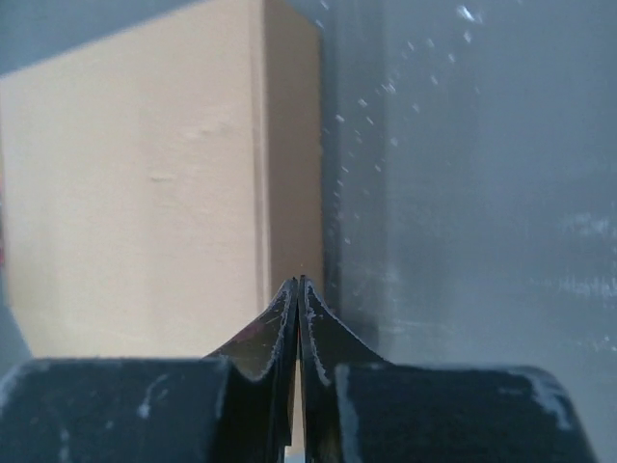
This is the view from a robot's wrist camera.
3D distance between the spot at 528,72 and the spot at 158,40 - 188 mm
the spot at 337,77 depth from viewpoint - 221 mm
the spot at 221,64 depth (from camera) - 183 mm
